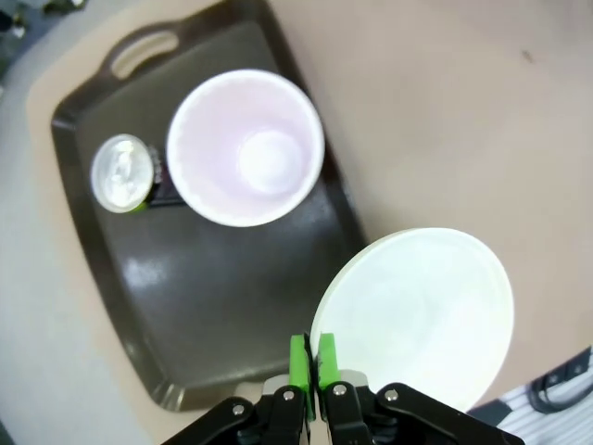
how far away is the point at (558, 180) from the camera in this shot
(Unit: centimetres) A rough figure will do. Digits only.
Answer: 31
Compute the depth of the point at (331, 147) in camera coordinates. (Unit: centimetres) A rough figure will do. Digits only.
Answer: 31
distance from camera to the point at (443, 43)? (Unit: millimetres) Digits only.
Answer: 303
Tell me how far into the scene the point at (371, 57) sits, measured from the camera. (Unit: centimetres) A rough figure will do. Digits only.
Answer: 31
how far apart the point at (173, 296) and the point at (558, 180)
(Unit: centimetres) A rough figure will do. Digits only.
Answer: 45
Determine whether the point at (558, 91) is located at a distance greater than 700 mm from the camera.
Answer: Nope
